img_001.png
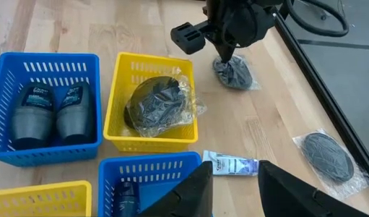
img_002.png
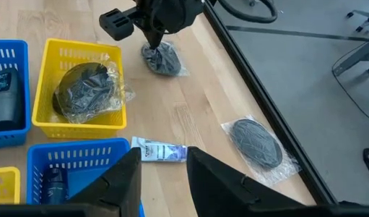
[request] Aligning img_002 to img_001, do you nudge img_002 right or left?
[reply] right
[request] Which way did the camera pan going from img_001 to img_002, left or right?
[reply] right
